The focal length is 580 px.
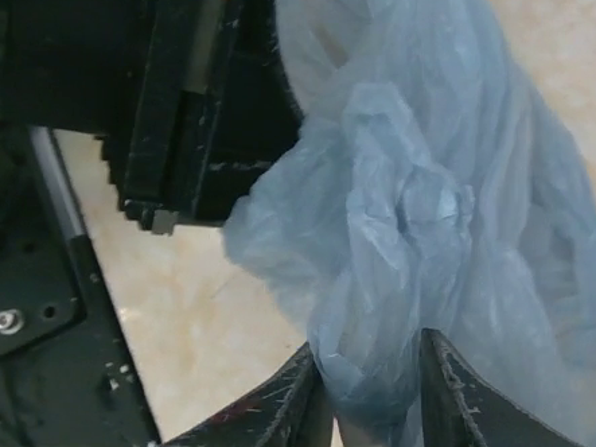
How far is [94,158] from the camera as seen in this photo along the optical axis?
0.369 metres

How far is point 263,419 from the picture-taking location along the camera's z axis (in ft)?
0.292

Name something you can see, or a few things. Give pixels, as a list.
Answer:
- bag (415, 205)

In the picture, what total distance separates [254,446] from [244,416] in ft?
0.044

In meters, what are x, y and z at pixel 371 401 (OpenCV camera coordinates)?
(0.017, 0.042, 0.133)

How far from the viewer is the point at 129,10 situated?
7.26 inches

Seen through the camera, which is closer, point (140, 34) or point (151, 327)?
point (140, 34)

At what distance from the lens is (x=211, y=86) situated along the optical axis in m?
0.185

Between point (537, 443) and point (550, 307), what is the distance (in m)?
0.219

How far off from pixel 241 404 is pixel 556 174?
0.246 meters

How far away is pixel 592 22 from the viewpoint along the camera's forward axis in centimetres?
32.1

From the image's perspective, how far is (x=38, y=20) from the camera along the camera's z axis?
174 mm

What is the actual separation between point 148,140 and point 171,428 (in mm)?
177

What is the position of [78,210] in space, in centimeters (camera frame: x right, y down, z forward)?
(-12.4, -0.6, 36.0)

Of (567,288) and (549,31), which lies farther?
(549,31)

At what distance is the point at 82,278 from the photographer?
0.341m

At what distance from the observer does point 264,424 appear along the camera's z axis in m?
0.086
